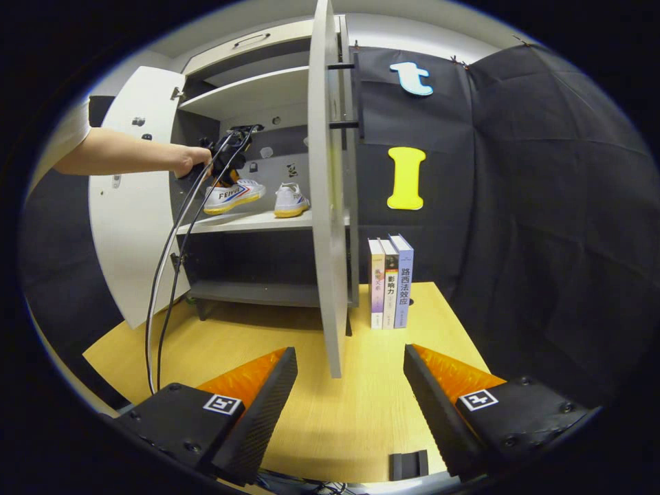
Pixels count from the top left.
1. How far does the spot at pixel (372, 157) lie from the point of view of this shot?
Close to 0.774 metres.
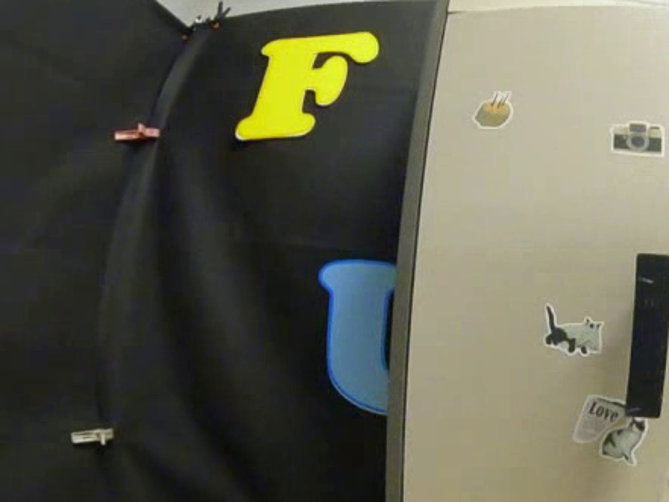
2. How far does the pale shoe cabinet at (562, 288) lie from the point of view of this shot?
Close to 0.354 metres.
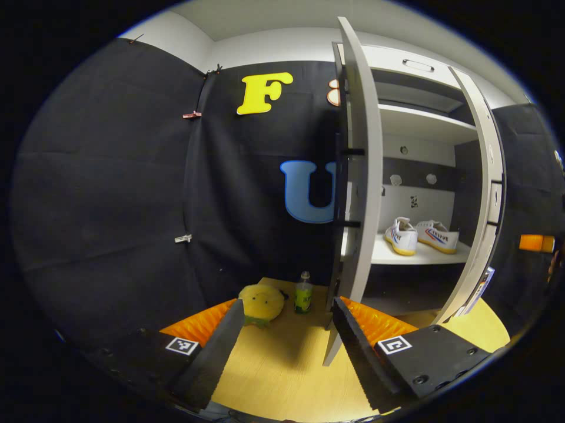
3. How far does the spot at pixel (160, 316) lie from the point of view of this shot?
Close to 0.608 metres.
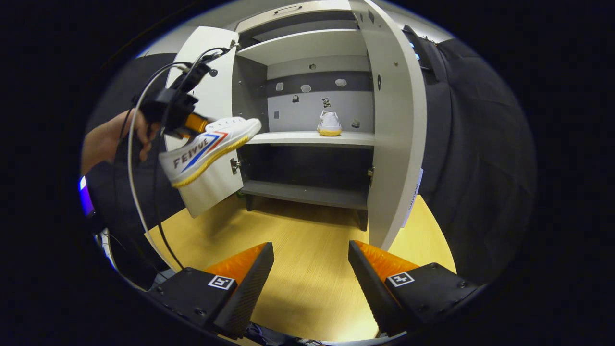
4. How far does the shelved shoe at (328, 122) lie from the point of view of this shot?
Close to 0.411 metres.
